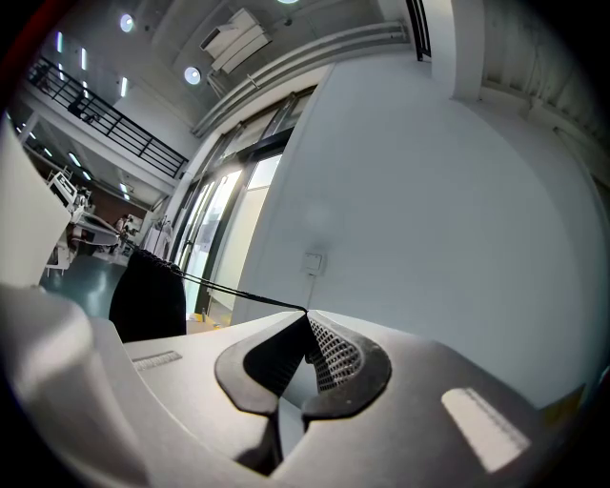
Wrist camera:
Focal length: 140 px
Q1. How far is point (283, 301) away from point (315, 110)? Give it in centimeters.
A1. 141.5 cm

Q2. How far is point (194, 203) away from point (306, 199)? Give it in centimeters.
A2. 315.7 cm

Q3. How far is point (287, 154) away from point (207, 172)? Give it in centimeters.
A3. 282.8 cm

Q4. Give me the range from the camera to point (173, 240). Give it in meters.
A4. 2.465 m

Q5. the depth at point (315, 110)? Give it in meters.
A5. 0.962 m

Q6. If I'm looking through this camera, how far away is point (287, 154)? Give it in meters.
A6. 0.861 m

